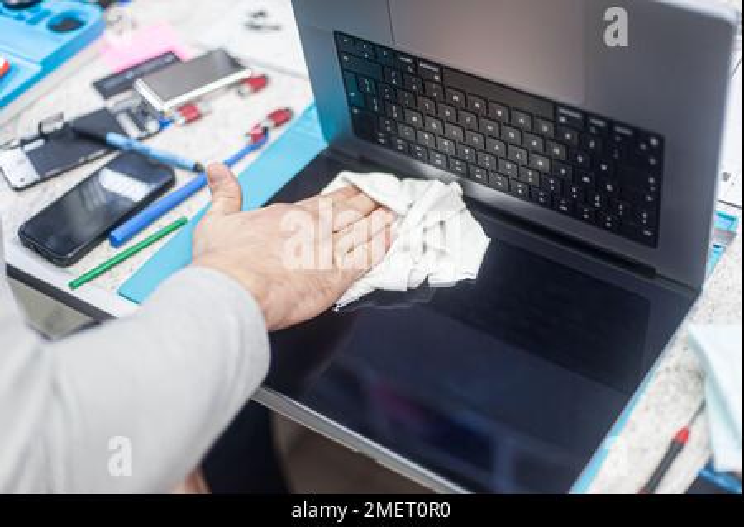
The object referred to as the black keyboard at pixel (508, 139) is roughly 10.3 inches long.
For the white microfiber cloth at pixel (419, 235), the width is 5.4 inches.
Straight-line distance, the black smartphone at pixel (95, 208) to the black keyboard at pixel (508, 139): 14.6 inches.
